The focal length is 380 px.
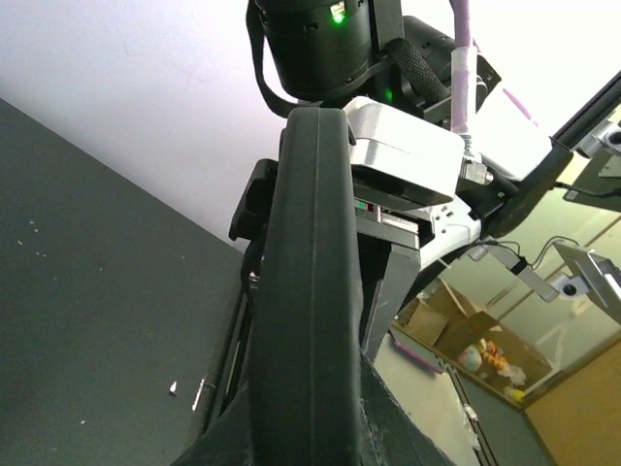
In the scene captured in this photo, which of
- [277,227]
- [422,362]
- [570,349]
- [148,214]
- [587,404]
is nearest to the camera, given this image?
[277,227]

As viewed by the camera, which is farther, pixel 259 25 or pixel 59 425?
pixel 59 425

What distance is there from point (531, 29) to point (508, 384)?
3.433 m

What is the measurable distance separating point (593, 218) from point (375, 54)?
118.72 inches

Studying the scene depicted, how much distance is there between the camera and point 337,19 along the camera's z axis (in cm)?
18.1

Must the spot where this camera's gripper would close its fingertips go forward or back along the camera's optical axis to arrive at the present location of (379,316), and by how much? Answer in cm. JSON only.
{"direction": "forward", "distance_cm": 8.0}

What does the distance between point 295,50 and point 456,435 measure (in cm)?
75.5

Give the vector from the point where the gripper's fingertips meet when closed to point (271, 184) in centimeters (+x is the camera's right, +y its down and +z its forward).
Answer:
(-2.0, -5.7, 8.5)

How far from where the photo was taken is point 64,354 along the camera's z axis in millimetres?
357

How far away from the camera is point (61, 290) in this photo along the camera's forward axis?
16.02 inches

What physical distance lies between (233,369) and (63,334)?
197mm

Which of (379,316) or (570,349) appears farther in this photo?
(570,349)

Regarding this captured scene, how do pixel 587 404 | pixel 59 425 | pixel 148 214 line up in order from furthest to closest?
pixel 587 404 > pixel 148 214 > pixel 59 425

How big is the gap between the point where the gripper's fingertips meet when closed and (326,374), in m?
0.052

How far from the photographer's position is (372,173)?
0.424 ft

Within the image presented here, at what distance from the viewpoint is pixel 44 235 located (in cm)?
44.8

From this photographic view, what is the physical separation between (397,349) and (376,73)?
2.336 feet

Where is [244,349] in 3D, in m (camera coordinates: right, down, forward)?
(-0.094, 0.156, 0.526)

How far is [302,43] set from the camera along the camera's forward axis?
188mm

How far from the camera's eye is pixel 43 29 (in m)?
0.612

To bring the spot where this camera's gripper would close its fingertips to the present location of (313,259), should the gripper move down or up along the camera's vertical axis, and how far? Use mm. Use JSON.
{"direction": "up", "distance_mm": 30}

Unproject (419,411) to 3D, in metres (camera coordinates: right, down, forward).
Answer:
(0.198, 0.323, 0.697)

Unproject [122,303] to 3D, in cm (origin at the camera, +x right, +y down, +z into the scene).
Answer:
(-22.3, 8.0, 44.8)

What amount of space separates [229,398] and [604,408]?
3469mm

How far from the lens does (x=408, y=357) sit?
2.741 ft

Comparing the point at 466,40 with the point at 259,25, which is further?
the point at 259,25

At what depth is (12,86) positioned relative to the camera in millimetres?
647
